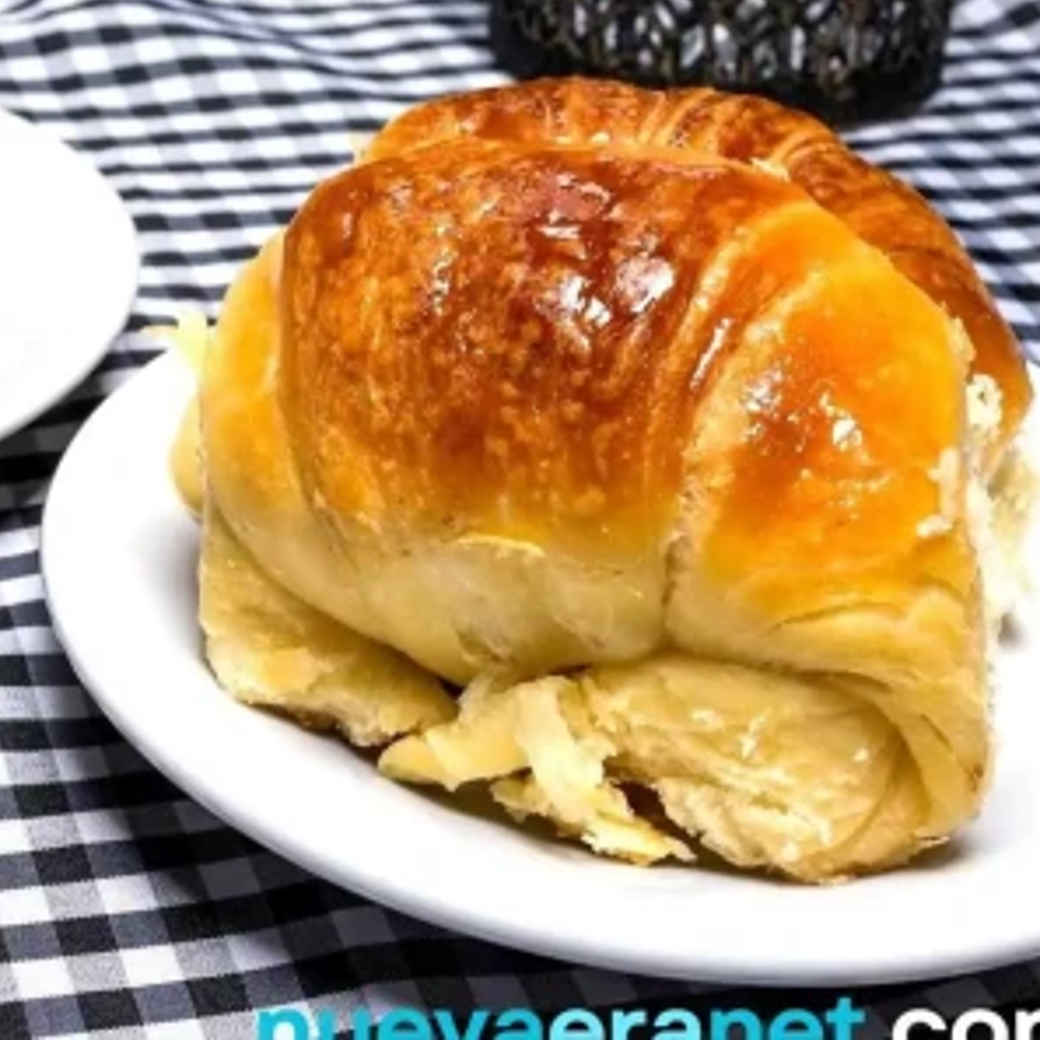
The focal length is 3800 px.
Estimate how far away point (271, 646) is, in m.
0.455
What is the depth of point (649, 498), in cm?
42.6
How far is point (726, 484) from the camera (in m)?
0.425
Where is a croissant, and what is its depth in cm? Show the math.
Location: (621, 474)
Opposite edges: (229, 292), (985, 656)
Size in the image = √((985 - 229)² + (656 - 292)²) = 839 px
Physical size ≈ 9.6 cm
Distance = focal length · physical size / size in the image = 3800 · 9.6 / 839 = 43.5 cm
